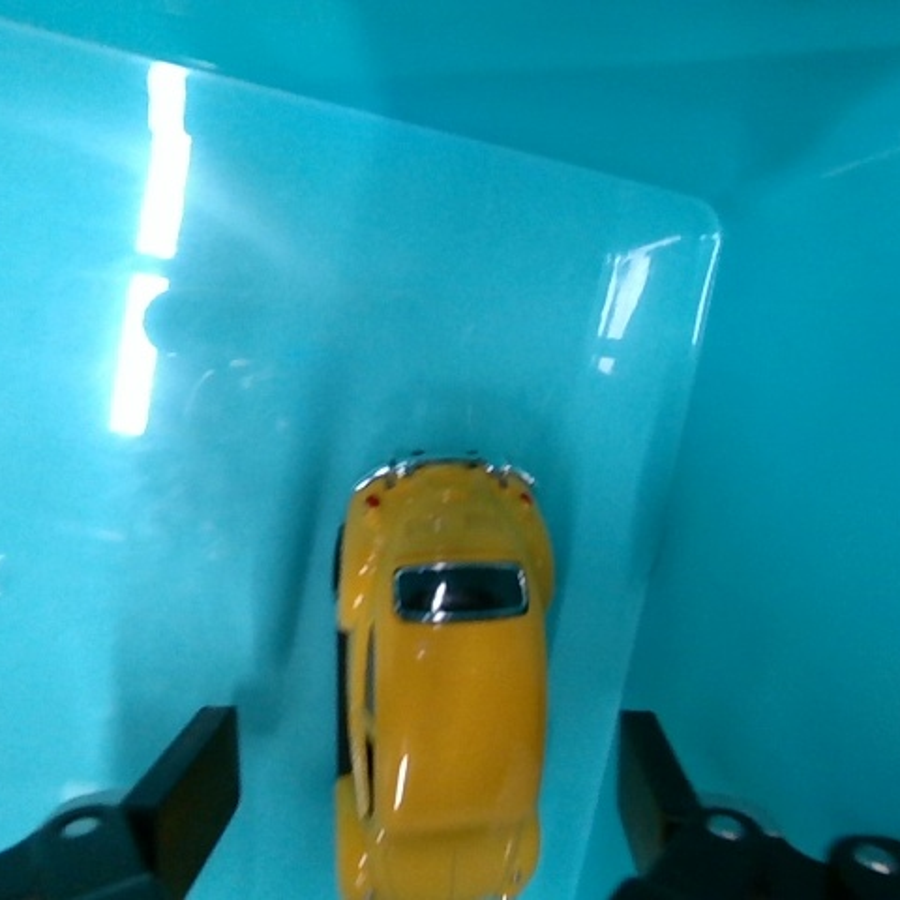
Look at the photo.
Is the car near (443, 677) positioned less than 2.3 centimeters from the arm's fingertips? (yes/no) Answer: no
